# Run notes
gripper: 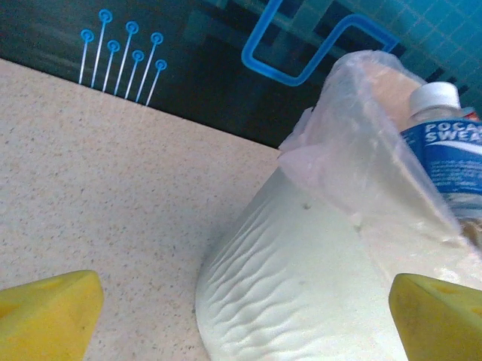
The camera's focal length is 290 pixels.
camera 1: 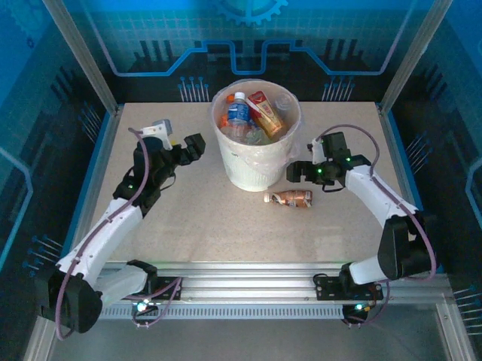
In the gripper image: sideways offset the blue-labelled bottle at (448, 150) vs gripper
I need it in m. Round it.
0.12 m right

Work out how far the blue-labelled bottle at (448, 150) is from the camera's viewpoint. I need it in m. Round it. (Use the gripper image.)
approximately 0.17 m

